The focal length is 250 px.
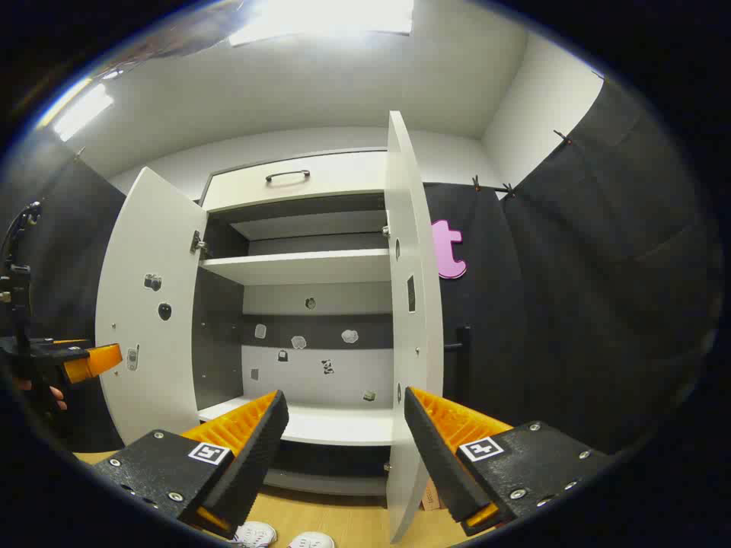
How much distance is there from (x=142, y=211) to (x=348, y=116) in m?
2.219

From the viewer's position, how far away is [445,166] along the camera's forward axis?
1.858m

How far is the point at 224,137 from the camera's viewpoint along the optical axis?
1779mm

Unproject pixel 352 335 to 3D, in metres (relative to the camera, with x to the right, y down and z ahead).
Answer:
(-0.032, 0.179, 0.605)

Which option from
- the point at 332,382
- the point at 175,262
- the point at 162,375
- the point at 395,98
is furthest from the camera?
the point at 395,98

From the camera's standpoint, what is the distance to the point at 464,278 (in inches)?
24.81

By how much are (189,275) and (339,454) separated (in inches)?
25.35

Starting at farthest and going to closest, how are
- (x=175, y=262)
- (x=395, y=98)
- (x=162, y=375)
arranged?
(x=395, y=98) > (x=175, y=262) > (x=162, y=375)

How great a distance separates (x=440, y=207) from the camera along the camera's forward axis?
0.700 metres

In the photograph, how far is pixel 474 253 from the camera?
0.650 metres

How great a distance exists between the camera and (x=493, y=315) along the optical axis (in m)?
0.592

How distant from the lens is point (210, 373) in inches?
16.18

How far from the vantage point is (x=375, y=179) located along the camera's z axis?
0.526 metres

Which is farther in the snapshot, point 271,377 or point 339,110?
point 339,110

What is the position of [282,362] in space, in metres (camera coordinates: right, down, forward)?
(-0.217, 0.270, 0.584)

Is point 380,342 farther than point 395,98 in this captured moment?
No

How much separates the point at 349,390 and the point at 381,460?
0.887ft

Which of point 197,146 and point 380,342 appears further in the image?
point 197,146

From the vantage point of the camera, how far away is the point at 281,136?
6.024 feet

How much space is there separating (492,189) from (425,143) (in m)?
1.637

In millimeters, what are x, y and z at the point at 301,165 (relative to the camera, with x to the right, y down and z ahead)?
(-157, -316, 547)

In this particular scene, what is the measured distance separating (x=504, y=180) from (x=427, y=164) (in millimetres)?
740

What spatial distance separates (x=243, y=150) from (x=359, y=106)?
1.161 m
